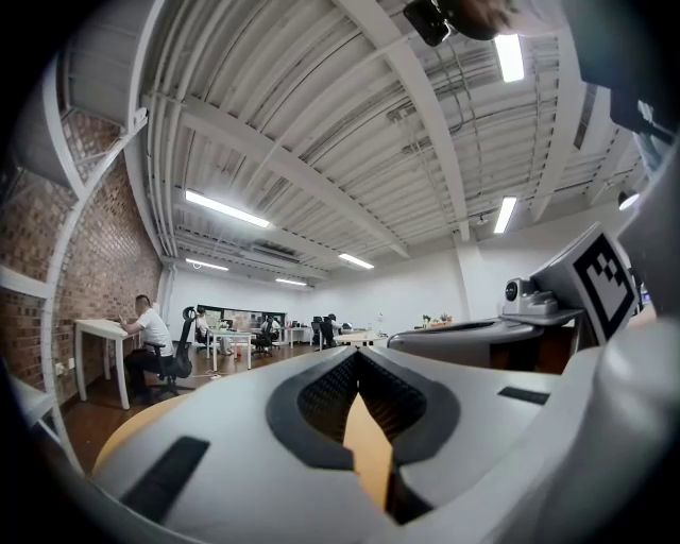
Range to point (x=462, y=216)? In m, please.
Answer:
2.35 m
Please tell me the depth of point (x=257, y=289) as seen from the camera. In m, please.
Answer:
4.40 m
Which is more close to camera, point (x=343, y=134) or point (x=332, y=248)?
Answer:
point (x=343, y=134)
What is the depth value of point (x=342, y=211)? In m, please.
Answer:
2.25 m
